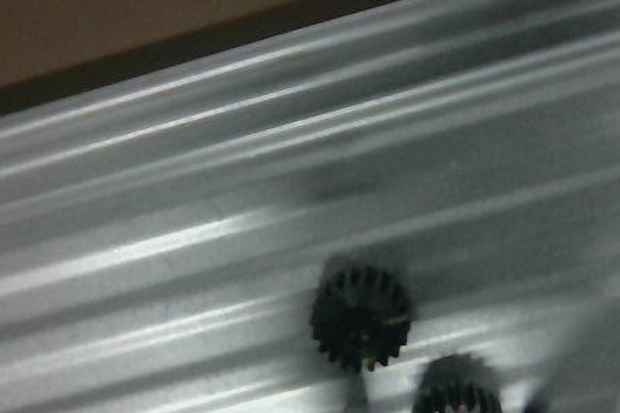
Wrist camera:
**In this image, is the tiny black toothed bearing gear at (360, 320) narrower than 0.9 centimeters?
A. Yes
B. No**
B

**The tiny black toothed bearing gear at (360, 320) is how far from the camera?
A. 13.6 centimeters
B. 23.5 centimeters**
A

